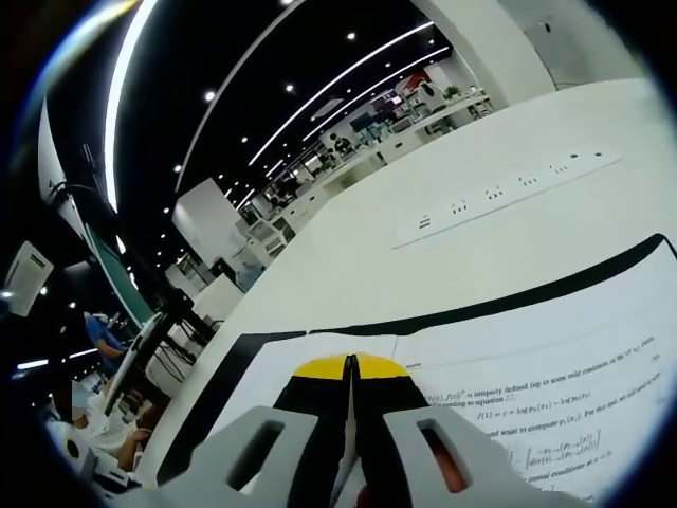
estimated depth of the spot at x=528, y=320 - 8.3 cm.
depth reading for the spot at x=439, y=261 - 18.5 cm.
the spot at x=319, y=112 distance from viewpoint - 501.5 cm.
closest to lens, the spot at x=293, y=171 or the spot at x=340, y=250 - The spot at x=340, y=250.
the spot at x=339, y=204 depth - 75.4 cm.
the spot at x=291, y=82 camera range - 319.0 cm.
